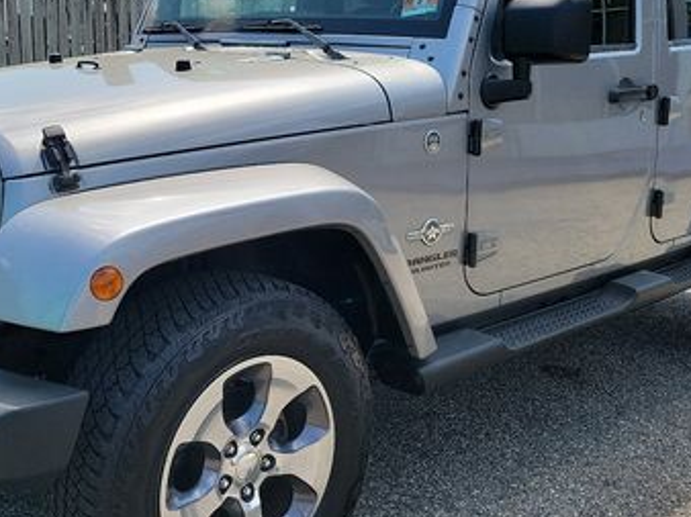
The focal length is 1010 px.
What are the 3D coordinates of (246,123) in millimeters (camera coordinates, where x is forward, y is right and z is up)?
(2524, -251, 341)

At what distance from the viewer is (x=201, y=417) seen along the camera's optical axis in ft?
7.57

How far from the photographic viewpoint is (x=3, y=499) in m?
3.14

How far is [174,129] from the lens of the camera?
7.89 ft

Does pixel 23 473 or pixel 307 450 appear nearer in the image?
pixel 23 473

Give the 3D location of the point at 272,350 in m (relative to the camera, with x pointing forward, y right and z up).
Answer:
(2.39, -0.17, -0.22)

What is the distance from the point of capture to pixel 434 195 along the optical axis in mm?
2945

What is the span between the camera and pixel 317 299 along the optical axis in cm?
255

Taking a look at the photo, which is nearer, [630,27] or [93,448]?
[93,448]

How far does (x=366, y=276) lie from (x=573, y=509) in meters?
1.08

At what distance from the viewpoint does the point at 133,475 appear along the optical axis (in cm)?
216

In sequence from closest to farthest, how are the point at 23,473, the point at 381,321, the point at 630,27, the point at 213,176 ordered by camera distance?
the point at 23,473, the point at 213,176, the point at 381,321, the point at 630,27

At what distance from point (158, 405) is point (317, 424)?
21.3 inches

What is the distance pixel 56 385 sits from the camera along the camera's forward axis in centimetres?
212

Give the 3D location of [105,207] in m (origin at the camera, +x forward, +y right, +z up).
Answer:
(2.16, -0.52, 0.11)

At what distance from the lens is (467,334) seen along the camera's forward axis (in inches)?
123

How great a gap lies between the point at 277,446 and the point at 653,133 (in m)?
2.03

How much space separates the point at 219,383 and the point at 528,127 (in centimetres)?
143

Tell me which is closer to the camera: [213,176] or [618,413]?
[213,176]

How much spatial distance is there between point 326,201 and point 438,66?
29.1 inches

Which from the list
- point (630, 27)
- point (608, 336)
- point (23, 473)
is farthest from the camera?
point (608, 336)

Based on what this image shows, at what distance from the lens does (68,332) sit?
2.13 m

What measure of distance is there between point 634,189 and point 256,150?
1.78 metres
